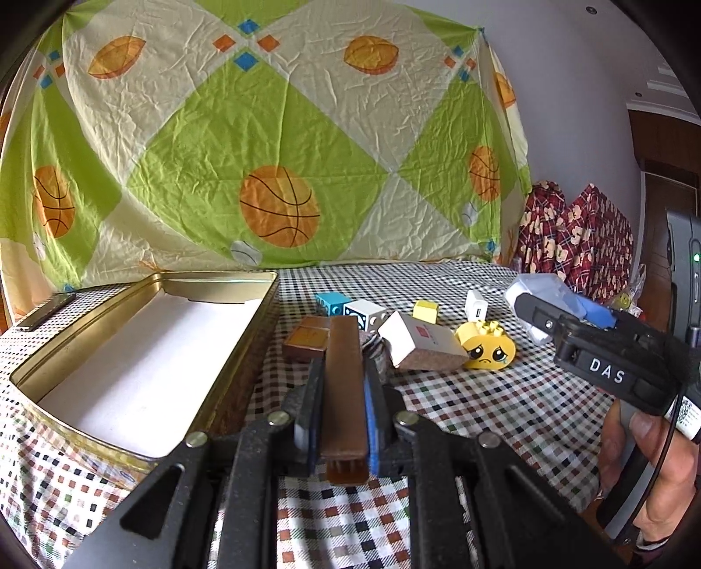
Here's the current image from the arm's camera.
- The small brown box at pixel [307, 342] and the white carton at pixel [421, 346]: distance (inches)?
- Around 4.3 inches, point to point.
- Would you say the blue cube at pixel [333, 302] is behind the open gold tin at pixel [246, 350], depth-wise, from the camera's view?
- yes
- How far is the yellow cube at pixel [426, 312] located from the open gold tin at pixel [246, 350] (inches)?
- Straight line: 8.4 inches.
